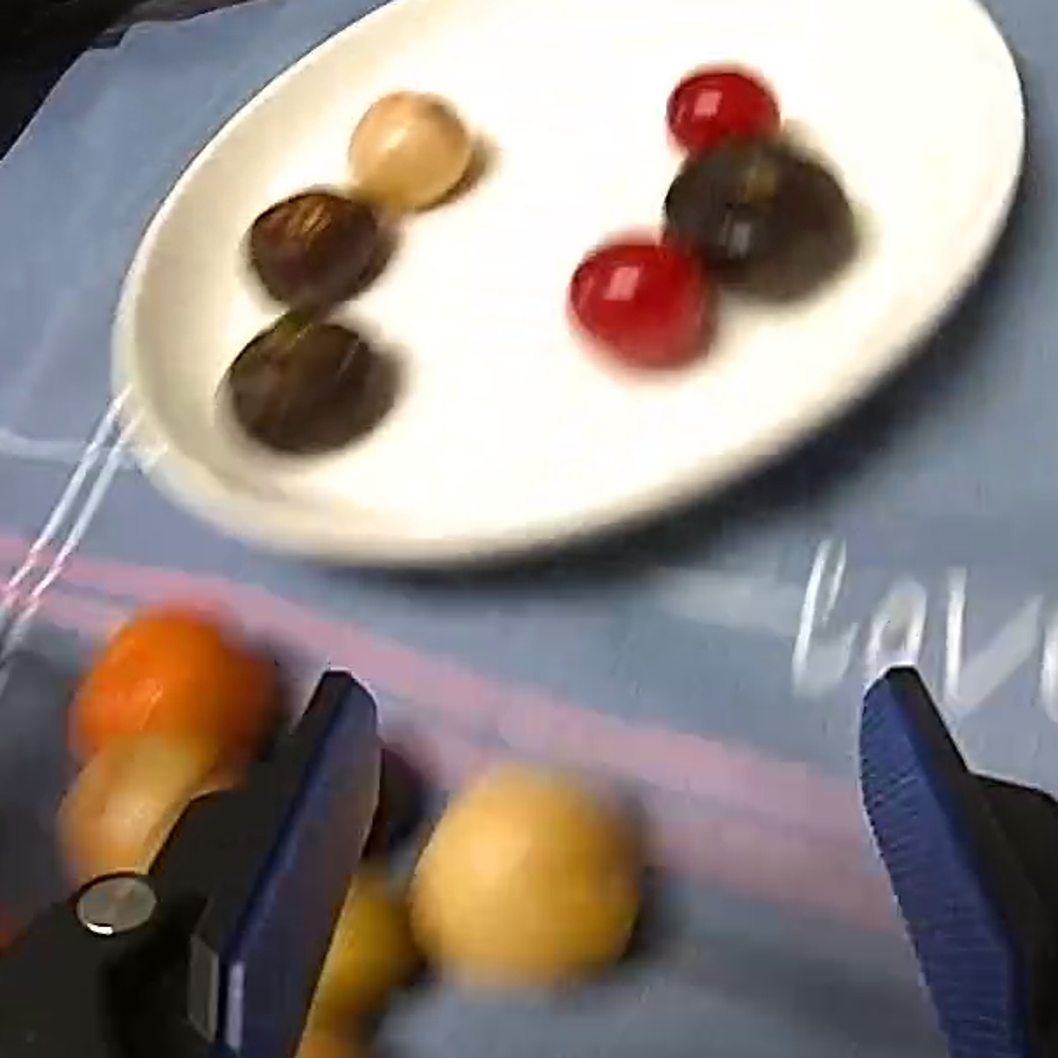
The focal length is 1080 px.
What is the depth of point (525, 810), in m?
0.171
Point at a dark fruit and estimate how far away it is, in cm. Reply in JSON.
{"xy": [770, 222], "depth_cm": 24.3}
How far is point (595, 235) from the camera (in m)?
0.295
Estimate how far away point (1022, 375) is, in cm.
22.2
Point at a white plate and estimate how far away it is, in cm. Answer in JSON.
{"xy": [516, 443], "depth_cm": 25.4}
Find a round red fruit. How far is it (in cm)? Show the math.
Position in the image: (642, 301)
Opposite edges: (569, 304), (710, 304)
Apparent span = 710 - 569 = 141 px
Physical span ≈ 3.2 cm
Distance = focal length × physical span / apparent span = 1080 × 3.2 / 141 = 24.5 cm
